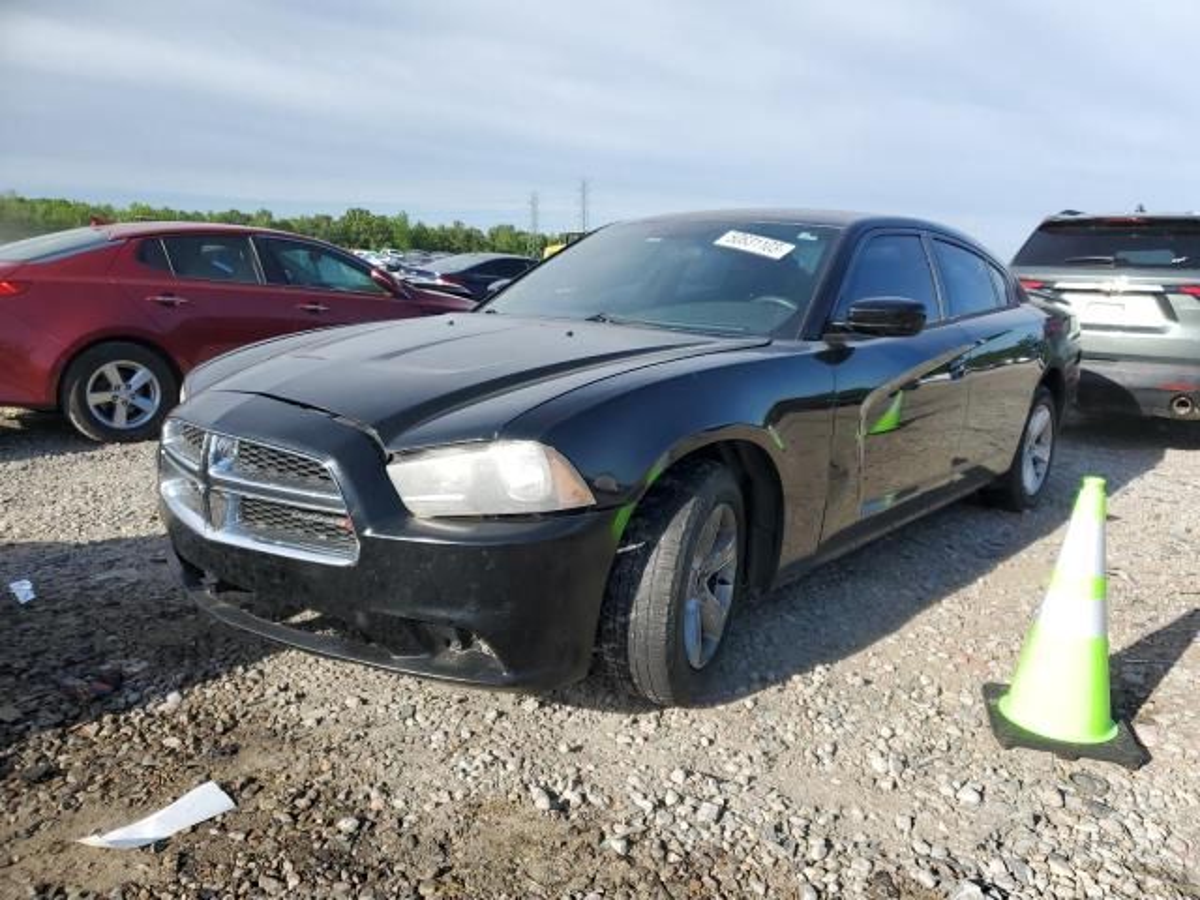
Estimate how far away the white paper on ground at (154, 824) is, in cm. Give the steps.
Edge pixels: (91, 847), (222, 788)
Real size ≈ 34.0 cm
Size in the image = √((222 − 91)² + (847 − 788)²) = 144 px
Focal length ≈ 1010 px
Depth = focal length × real size ÷ size in the image = 1010 × 34.0 ÷ 144 = 238.5 cm
